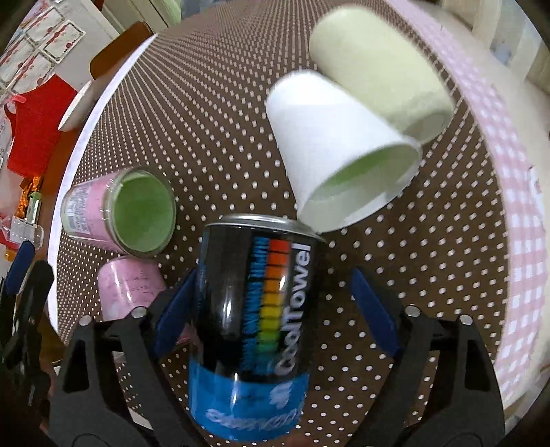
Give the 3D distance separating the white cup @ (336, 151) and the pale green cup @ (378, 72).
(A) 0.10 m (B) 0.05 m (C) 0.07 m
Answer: C
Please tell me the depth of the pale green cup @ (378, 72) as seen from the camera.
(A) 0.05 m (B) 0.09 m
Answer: B
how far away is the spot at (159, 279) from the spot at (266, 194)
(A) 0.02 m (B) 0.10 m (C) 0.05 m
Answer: B
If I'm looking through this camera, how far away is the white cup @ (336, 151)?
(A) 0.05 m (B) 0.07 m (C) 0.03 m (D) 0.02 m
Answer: B
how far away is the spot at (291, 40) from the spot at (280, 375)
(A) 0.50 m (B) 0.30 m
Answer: B
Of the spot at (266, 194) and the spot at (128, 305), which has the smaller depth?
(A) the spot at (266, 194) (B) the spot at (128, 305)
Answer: B
